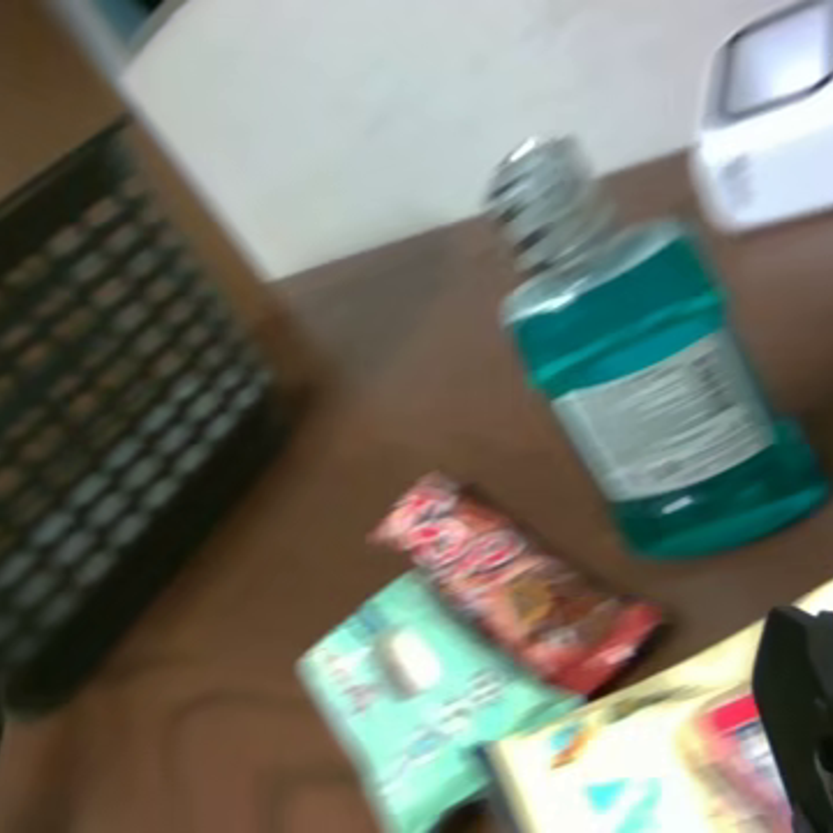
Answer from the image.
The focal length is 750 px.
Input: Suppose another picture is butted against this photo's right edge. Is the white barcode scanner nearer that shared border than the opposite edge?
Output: Yes.
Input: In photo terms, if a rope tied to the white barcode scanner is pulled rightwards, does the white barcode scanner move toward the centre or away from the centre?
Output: Away from the centre.
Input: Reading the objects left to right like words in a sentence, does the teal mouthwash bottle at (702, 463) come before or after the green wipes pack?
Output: After.
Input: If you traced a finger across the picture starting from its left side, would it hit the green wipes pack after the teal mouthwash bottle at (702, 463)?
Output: No.
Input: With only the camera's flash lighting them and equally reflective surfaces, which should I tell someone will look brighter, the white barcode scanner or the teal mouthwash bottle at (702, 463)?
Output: The teal mouthwash bottle.
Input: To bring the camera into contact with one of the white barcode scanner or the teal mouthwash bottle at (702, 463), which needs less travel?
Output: The teal mouthwash bottle.
